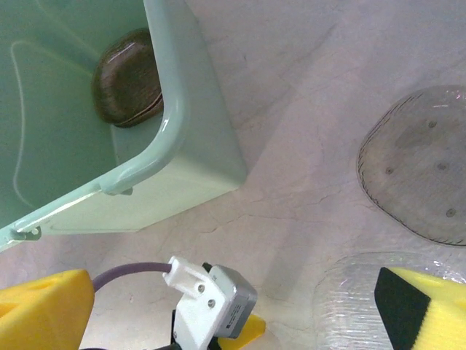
**If a marble started at the smoky plate at column 421, row 168 and rolled straight toward the left edge of the photo, would it cross the photo's centre line?
a: yes b: no**
a

**Which side edge of the image, right or left, would the smoky plate at column 421, row 168 reach first if pushed sideways along the shortest route out?
a: left b: right**
b

